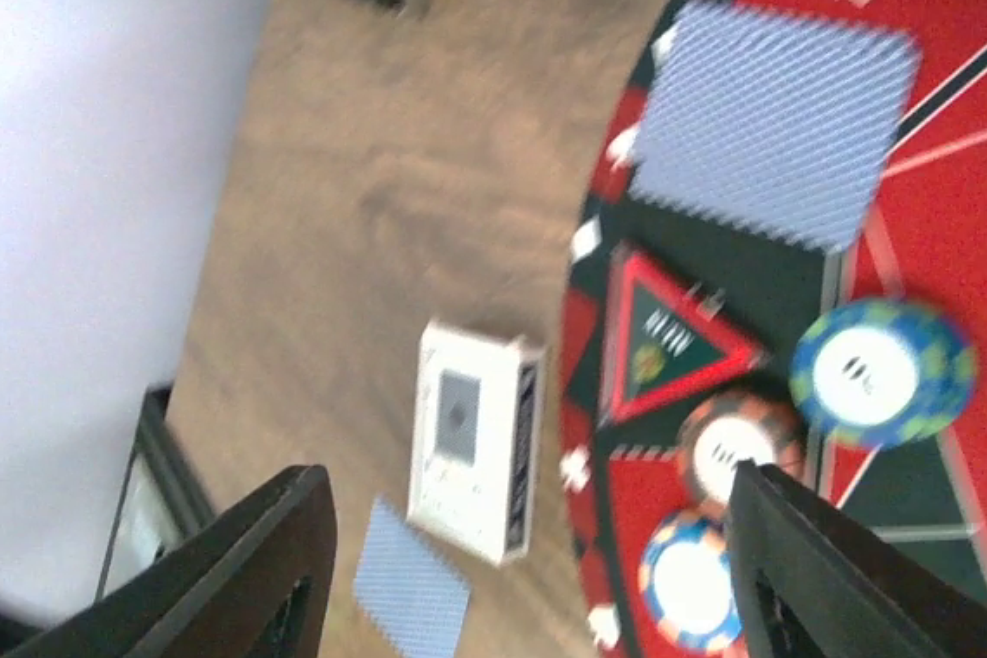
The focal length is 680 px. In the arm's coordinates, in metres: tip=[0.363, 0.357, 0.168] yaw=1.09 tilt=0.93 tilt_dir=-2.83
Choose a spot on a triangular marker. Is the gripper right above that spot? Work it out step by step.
Triangular marker: pixel (670, 347)
Going straight down, the gripper lands at: (859, 435)
Offset right in the image ≈ -0.065 m
Offset up in the image ≈ 0.026 m
Image right, in the arm's axes = (cos(yaw), sin(yaw)) = (cos(1.09), sin(1.09)) = (0.462, 0.887)
Image up, in the arm's axes = (-sin(yaw), cos(yaw)) = (-0.887, 0.462)
Move = offset right × image right + offset up × image up = -0.065 × (0.462, 0.887) + 0.026 × (-0.887, 0.462) = (-0.053, -0.046) m
Goal = tip + move = (0.363, 0.357) + (-0.053, -0.046) = (0.310, 0.311) m
Distance to move = √((-0.053)² + (-0.046)²) = 0.070 m
Lined up (within 0.02 m)? 0.070 ≥ 0.02, so no
